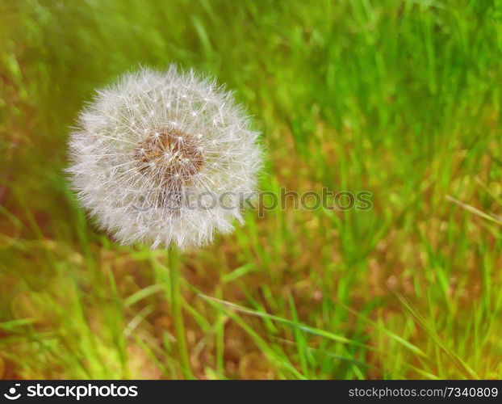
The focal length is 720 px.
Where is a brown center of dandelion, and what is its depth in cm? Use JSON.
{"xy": [169, 157], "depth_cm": 16.8}
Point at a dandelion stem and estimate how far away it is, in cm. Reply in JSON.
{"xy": [177, 311], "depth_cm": 17.6}
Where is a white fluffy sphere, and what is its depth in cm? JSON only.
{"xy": [164, 159], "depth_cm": 16.8}
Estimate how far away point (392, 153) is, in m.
0.225
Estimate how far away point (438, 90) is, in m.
0.219
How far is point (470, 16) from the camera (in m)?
0.220
